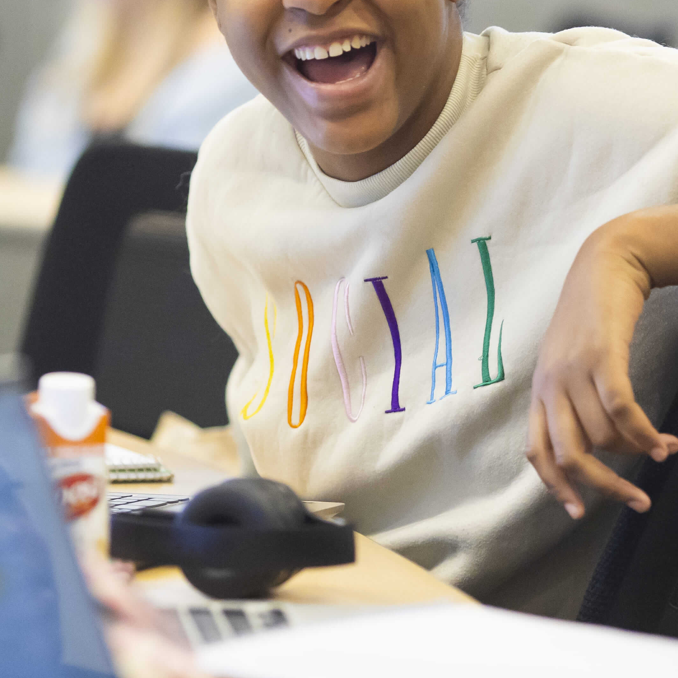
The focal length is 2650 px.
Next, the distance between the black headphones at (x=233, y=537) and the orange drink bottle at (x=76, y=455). About 0.09 m.
